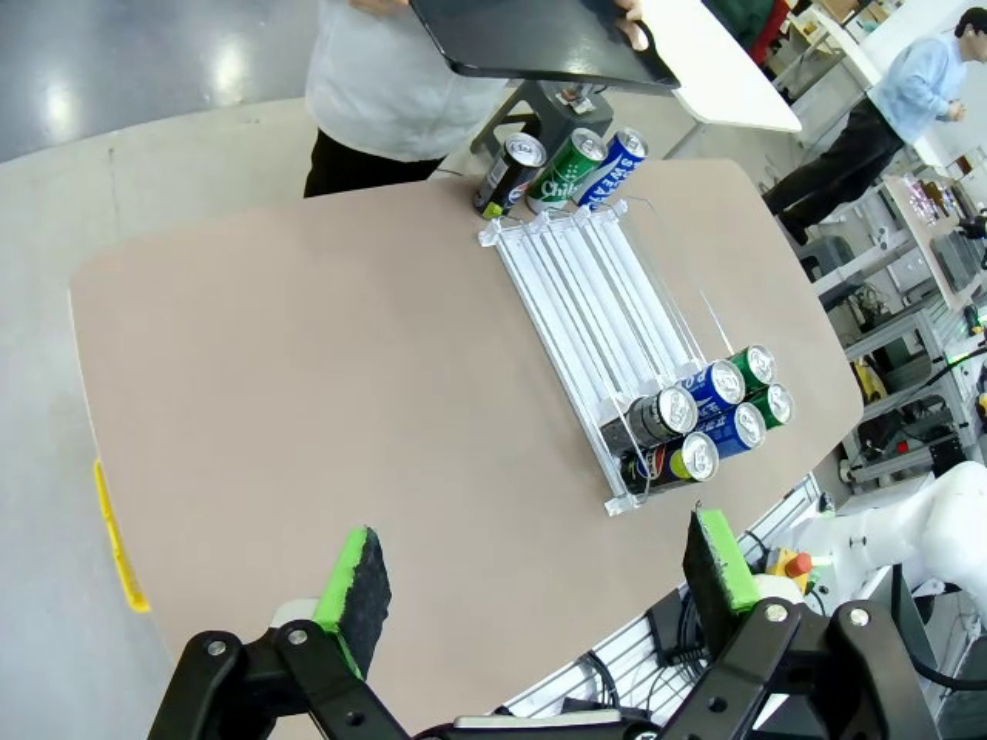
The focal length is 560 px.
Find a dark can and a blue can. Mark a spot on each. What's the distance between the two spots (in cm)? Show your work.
Dark can: pixel (659, 417), depth ≈ 54.8 cm
Blue can: pixel (625, 150), depth ≈ 68.2 cm
Gap in the image plane ≈ 33.9 cm
Depth gap = 68.2 − 54.8 = 13.4 cm
Straight-line distance = √(gap in the image plane² + depth gap²) = √(33.9² + 13.4²) = 36.5 cm
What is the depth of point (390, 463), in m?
0.55
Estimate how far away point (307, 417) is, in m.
0.53
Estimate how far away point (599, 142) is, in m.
0.65
